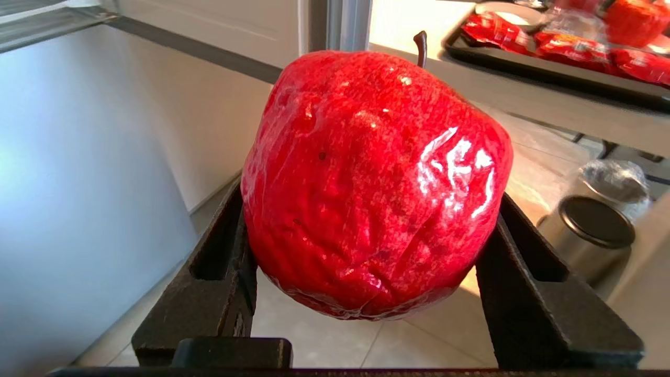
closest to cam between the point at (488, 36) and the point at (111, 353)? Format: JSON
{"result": "point at (488, 36)"}
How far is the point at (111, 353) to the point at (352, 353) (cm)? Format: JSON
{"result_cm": 66.9}
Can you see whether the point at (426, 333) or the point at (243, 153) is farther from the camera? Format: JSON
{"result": "point at (243, 153)"}
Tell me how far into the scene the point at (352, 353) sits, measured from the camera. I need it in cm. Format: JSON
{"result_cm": 97.2}
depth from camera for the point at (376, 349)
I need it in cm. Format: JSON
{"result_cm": 98.4}
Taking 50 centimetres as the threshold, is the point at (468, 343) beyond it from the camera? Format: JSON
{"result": true}
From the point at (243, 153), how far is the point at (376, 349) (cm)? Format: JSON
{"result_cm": 80.3}
